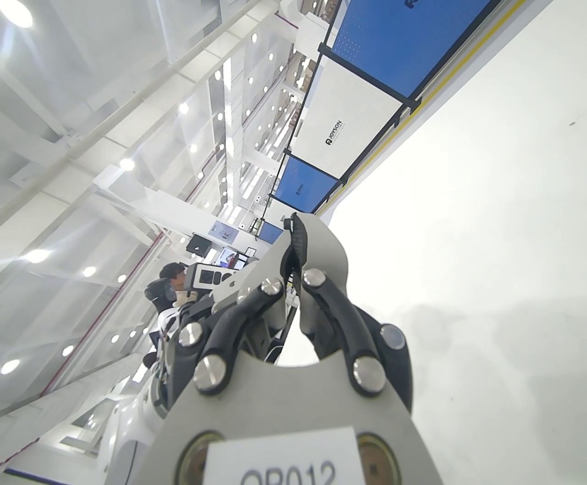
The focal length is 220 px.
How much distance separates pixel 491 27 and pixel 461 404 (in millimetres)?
2366

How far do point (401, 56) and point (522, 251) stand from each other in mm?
2445

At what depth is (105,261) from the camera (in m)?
4.585

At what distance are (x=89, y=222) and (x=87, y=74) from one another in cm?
251.7

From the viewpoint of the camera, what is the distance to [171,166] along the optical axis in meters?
4.930

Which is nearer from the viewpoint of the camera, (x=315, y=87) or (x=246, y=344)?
(x=246, y=344)

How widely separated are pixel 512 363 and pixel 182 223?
4.788 metres

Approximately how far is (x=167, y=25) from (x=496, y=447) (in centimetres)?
598.9

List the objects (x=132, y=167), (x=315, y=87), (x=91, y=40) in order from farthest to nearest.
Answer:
(x=132, y=167), (x=91, y=40), (x=315, y=87)

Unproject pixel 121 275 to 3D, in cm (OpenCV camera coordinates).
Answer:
(-447.3, 111.3, 513.7)

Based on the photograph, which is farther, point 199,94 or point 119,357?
point 119,357

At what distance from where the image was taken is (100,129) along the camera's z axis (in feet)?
11.105

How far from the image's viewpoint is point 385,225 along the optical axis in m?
0.371

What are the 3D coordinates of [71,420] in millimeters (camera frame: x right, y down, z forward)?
(-5057, 4201, 4419)

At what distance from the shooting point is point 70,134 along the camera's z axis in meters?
3.251

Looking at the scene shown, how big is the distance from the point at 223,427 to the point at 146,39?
223.03 inches

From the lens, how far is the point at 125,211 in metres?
4.453

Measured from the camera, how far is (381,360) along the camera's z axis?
0.213 ft

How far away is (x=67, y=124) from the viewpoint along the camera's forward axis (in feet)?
10.374

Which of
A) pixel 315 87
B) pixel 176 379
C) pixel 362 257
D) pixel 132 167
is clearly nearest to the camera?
pixel 176 379

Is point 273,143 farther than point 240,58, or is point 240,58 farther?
point 273,143

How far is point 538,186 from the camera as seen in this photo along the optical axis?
0.171m

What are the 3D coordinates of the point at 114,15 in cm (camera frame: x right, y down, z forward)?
(-281.1, -330.4, 306.8)
